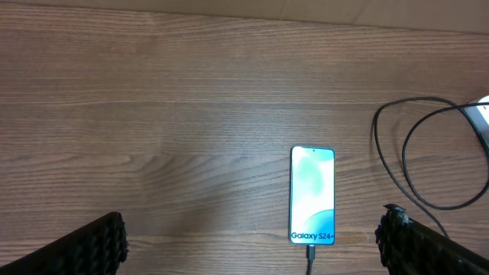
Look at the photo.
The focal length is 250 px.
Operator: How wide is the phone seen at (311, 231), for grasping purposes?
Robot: Roughly 7.4 centimeters.
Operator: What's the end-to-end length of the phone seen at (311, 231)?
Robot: It comes to about 15.6 centimeters.
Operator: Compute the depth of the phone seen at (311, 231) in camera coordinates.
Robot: That's 40.0 centimeters.
